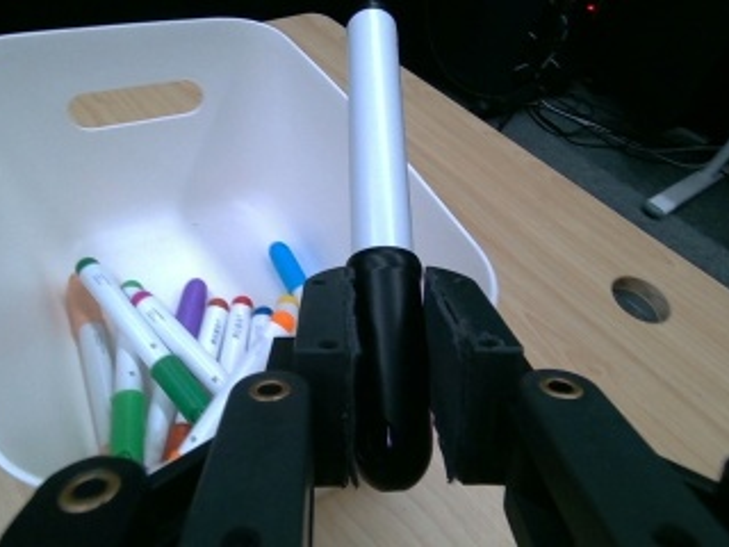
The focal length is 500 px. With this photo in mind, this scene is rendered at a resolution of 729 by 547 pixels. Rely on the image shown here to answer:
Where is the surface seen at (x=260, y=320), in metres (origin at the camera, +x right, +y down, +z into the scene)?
(-0.066, 0.030, 0.315)

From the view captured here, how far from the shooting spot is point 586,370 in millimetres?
357

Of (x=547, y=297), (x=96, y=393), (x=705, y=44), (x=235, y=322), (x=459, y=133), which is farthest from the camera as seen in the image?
(x=705, y=44)

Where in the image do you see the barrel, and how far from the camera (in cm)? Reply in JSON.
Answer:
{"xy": [377, 137], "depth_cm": 11.9}

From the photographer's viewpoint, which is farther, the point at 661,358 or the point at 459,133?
the point at 459,133

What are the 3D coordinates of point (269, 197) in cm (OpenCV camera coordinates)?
(-7.2, -5.8, 37.6)

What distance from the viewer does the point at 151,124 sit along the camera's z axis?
32.0cm

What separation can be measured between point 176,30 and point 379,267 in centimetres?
26.0

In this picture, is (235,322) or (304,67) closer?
(304,67)

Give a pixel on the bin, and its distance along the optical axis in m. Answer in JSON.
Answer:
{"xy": [10, 181], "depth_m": 0.275}

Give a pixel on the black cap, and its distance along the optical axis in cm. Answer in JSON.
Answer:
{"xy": [388, 352], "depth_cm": 9.3}

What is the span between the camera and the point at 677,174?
1738 millimetres

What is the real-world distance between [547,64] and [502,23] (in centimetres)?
40.2

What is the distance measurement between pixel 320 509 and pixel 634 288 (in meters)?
0.324

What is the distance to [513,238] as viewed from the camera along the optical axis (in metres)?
0.436

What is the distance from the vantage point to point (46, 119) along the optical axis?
281mm

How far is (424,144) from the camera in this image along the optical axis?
50.5 centimetres

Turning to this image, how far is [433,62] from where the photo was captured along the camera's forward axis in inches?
63.69

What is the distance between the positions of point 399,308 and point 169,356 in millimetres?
208

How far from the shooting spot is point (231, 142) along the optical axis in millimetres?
356
